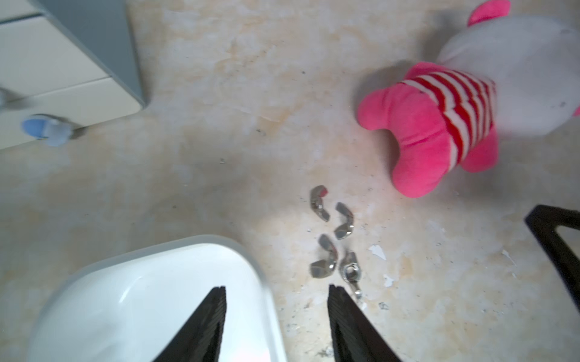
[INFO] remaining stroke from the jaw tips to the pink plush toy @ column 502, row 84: 5.0 in.
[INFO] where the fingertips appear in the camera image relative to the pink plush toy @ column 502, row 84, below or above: Below.
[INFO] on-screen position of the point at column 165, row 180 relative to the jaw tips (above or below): Above.
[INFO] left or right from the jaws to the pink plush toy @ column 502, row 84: Right.
